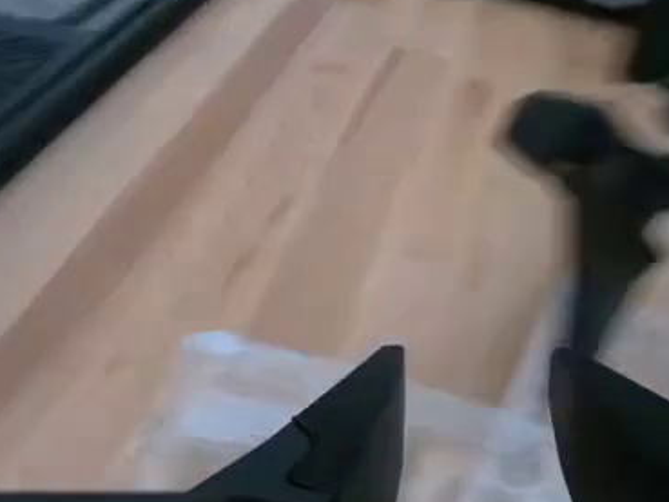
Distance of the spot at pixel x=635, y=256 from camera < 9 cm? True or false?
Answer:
False
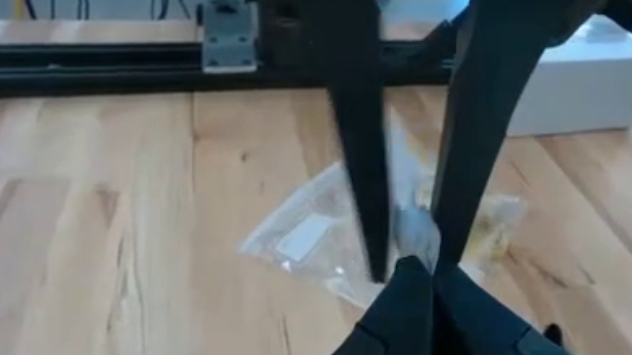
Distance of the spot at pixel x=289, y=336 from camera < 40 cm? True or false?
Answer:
True
